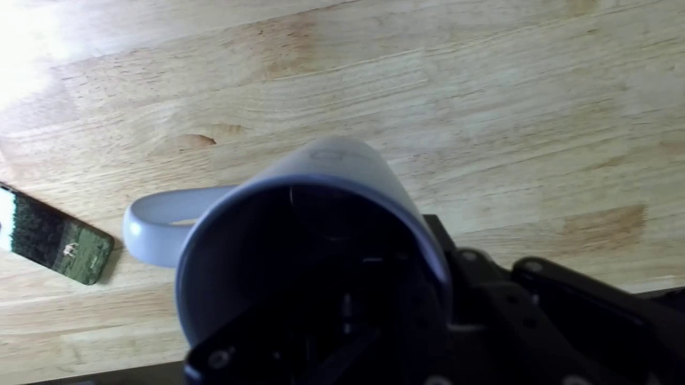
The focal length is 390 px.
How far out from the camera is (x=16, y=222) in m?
0.433

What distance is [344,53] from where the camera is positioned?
1.203ft

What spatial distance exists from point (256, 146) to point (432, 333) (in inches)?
13.62

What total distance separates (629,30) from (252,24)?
0.342 m

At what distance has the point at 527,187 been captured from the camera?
417mm

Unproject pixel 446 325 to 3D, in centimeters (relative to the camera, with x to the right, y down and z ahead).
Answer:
(2.3, 3.0, 8.9)

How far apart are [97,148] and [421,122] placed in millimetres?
334

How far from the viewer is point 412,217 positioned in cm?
11.6

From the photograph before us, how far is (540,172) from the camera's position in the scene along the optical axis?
1.348ft

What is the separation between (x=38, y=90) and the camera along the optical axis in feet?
1.260

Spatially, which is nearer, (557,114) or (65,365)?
(557,114)

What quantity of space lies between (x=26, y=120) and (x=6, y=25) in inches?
3.47

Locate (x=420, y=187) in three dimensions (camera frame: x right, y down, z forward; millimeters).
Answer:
(81, -7, 419)

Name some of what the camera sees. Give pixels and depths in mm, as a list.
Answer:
- phone (62, 235): 437 mm

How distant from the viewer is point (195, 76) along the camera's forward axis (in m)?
0.377

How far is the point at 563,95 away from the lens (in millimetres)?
379

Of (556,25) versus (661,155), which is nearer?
(556,25)

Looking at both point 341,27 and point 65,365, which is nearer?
point 341,27
